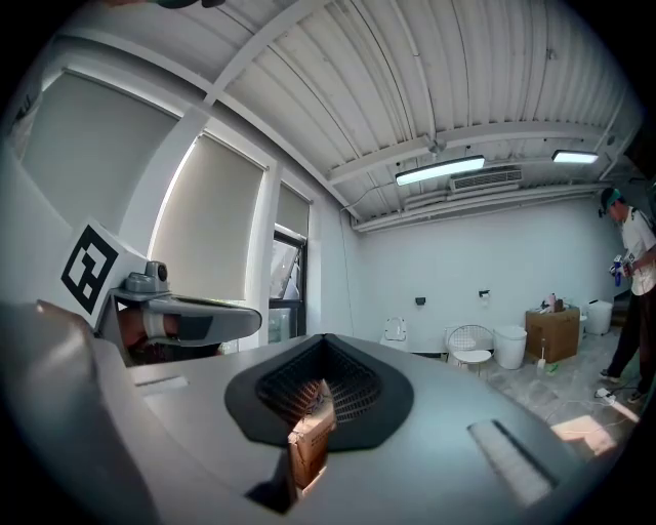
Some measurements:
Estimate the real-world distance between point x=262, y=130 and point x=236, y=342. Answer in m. 2.11
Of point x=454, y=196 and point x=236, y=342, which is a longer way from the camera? point x=454, y=196
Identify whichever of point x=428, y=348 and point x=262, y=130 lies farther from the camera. point x=428, y=348
